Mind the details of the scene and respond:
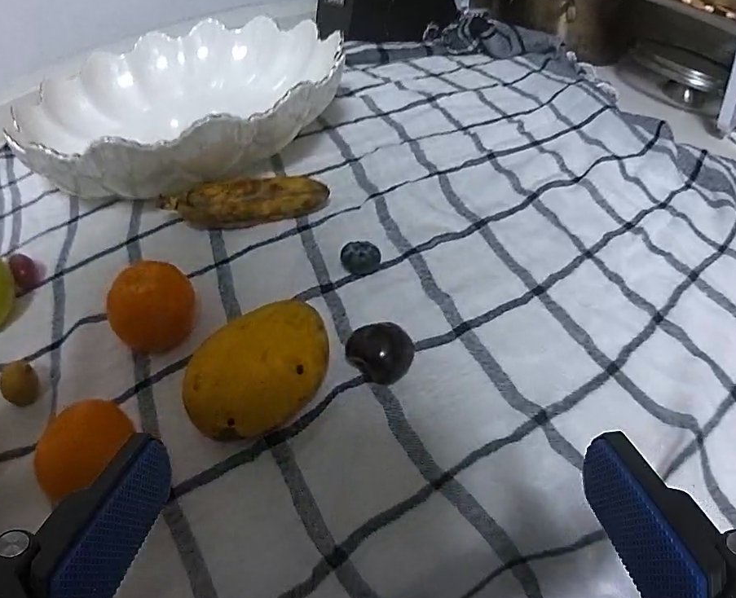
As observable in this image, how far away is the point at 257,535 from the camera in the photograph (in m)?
0.171

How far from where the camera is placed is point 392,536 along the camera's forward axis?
0.172m

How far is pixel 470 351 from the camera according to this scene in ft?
0.763

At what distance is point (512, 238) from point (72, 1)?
1.708ft

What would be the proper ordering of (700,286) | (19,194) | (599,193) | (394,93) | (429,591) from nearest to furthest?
(429,591)
(700,286)
(599,193)
(19,194)
(394,93)

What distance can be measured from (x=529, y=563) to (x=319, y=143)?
0.324 m

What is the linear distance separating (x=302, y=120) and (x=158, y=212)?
4.58 inches

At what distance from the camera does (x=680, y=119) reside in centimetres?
44.8

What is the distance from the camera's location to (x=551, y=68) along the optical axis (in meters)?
0.488

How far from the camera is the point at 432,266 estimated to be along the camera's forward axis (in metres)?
0.275

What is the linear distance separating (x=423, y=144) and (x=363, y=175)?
63 mm

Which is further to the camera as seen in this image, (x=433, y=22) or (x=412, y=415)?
(x=433, y=22)

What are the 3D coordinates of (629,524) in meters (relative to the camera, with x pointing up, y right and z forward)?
(-0.043, 0.050, 0.080)

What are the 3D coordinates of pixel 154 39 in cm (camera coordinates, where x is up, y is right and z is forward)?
(26.6, -22.1, 43.5)

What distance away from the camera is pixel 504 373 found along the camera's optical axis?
8.78 inches

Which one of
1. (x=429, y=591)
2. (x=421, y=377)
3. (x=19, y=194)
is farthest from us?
(x=19, y=194)

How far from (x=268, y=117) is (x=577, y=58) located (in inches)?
17.42

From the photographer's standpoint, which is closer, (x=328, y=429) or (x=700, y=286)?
(x=328, y=429)

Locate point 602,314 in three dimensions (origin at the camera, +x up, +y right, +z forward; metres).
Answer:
(-0.009, 0.124, 0.247)

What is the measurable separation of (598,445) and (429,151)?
0.305 metres

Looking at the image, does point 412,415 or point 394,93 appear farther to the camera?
point 394,93

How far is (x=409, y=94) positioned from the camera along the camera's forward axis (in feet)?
1.451

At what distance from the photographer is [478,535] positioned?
0.559 feet
